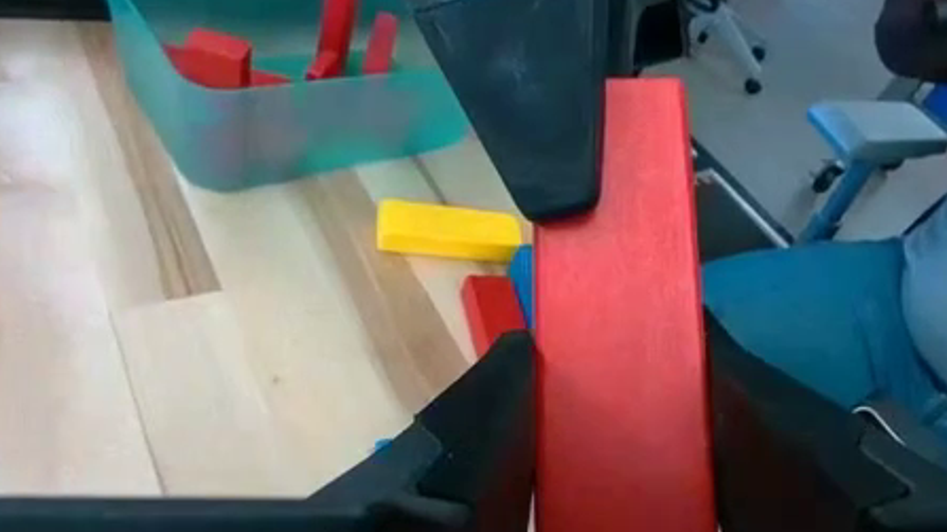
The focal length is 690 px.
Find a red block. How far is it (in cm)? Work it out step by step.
Location: (626, 524)
Endpoints: (537, 340), (702, 339)
Size in pixels = sqrt((702 - 537)^2 + (340 - 339)^2) = 165 px
Physical size: about 2.3 cm
Distance from the camera = focal length * physical size / size in pixels = 690 * 2.3 / 165 = 9.6 cm
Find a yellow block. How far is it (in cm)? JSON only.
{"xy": [424, 227], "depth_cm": 35.6}
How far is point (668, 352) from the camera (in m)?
0.097
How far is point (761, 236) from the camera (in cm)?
190.2
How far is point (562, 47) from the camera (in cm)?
9.9
